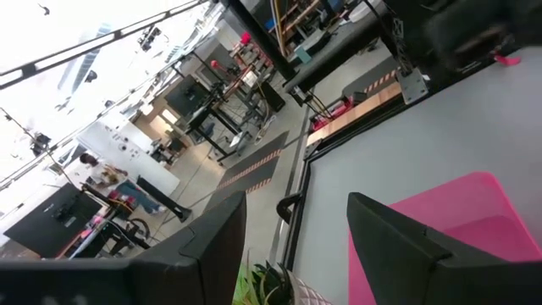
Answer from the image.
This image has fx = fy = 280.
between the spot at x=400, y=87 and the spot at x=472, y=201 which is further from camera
The spot at x=400, y=87
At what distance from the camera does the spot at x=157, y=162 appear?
About 4.648 metres
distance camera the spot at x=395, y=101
About 0.648 metres
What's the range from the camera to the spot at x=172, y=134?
About 4.777 metres
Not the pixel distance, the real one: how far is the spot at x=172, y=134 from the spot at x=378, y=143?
About 4.644 metres
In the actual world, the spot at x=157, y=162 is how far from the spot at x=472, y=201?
About 4.857 metres
